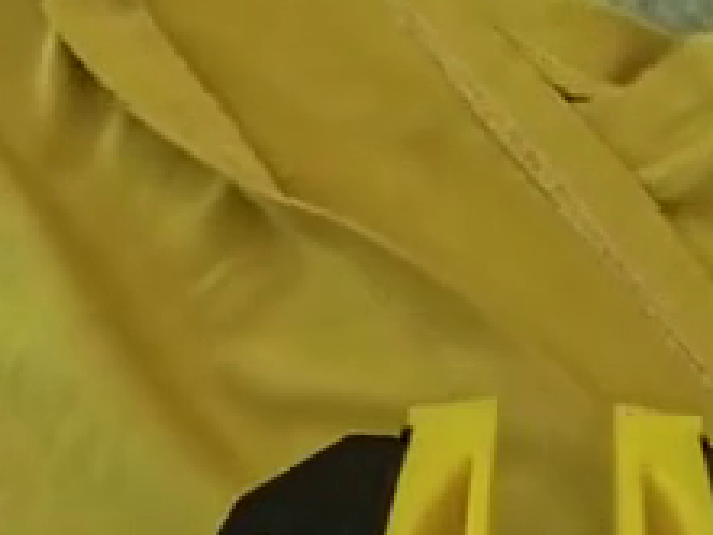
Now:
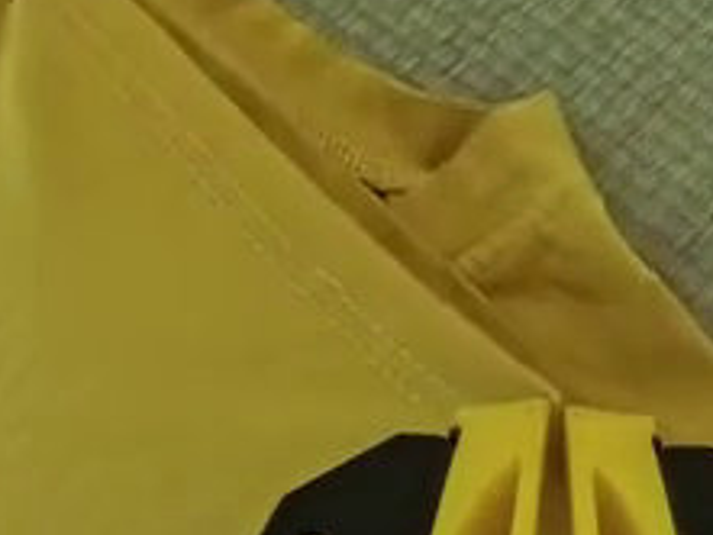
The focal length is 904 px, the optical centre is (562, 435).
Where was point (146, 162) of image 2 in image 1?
[323, 30]
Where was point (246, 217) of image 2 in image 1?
[424, 98]
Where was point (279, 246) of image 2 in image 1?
[455, 131]
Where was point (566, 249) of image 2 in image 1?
out of view
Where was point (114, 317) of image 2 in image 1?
[271, 174]
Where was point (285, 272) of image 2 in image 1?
[460, 157]
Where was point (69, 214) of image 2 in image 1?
[233, 67]
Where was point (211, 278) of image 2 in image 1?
[380, 151]
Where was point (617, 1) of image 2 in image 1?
out of view
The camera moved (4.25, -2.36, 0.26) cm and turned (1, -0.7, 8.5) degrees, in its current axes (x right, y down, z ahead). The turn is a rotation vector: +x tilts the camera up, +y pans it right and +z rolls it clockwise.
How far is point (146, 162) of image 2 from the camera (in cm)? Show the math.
In image 1: (323, 30)
Lens distortion: too large to triangulate
Estimated depth ≈ 26.3 cm
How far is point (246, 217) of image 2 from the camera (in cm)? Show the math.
In image 1: (424, 98)
Lens distortion: too large to triangulate
Estimated depth ≈ 25.7 cm
